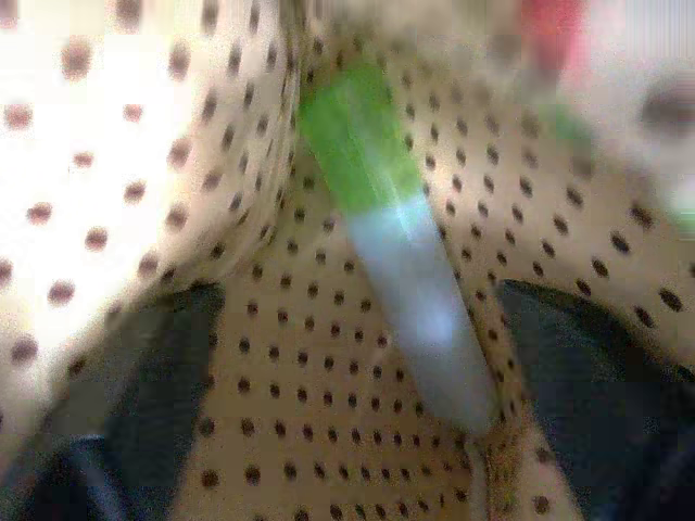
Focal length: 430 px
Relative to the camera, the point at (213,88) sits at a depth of 8 centimetres.
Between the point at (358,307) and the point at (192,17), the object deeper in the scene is the point at (358,307).
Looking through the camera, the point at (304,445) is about 12 centimetres away.
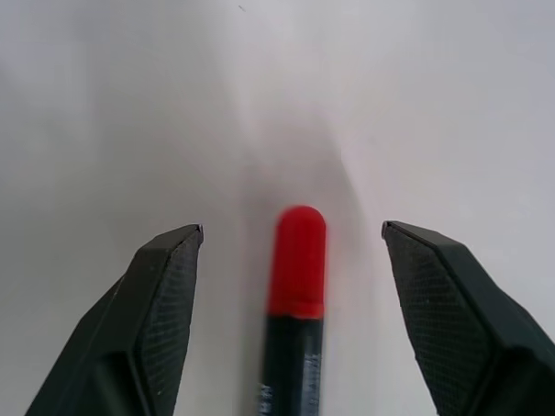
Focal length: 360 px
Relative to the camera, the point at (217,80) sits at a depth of 14 centimetres.
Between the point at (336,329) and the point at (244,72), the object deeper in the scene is the point at (244,72).
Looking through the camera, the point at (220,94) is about 13 centimetres away.
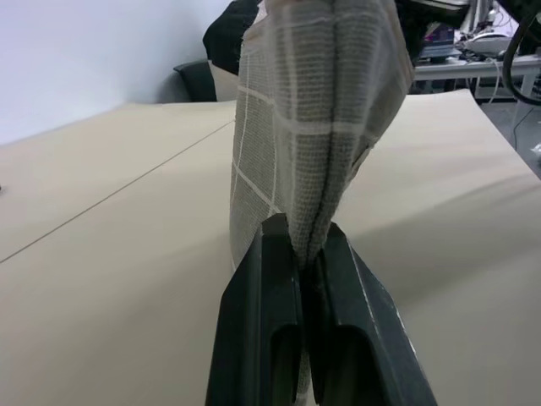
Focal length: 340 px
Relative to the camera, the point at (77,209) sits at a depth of 32 centimetres.
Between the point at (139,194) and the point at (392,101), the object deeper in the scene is the point at (139,194).
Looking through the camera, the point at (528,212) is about 24 centimetres away.
